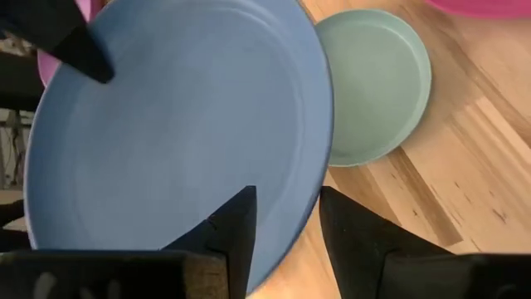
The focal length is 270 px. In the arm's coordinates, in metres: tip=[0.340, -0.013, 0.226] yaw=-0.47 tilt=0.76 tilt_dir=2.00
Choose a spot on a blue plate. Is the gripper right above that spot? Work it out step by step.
Blue plate: at (207, 120)
Where the gripper would land: (403, 185)
Gap right in the picture ≈ -0.072 m
Gap up in the picture ≈ 0.044 m
Picture right, in the arm's axes = (cos(yaw), sin(yaw)) = (cos(-0.47), sin(-0.47)) = (0.892, -0.453)
Picture up, in the arm's axes = (-sin(yaw), cos(yaw)) = (0.453, 0.892)
Move = gap right × picture right + gap up × picture up = -0.072 × (0.892, -0.453) + 0.044 × (0.453, 0.892) = (-0.044, 0.072) m
New position = tip + move = (0.340, -0.013) + (-0.044, 0.072) = (0.296, 0.059) m
Distance to move = √((-0.044)² + 0.072²) = 0.084 m
Lined up (within 0.02 m)? 0.084 ≥ 0.02, so no
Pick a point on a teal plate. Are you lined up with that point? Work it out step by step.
Teal plate: at (378, 59)
Where the gripper would land: (403, 185)
Gap right in the picture ≈ -0.017 m
Gap up in the picture ≈ 0.147 m
Picture right, in the arm's axes = (cos(yaw), sin(yaw)) = (cos(-0.47), sin(-0.47)) = (0.892, -0.453)
Picture up, in the arm's axes = (-sin(yaw), cos(yaw)) = (0.453, 0.892)
Move = gap right × picture right + gap up × picture up = -0.017 × (0.892, -0.453) + 0.147 × (0.453, 0.892) = (0.051, 0.139) m
New position = tip + move = (0.340, -0.013) + (0.051, 0.139) = (0.391, 0.126) m
Distance to move = √(0.051² + 0.139²) = 0.148 m
Lined up (within 0.02 m)? 0.148 ≥ 0.02, so no
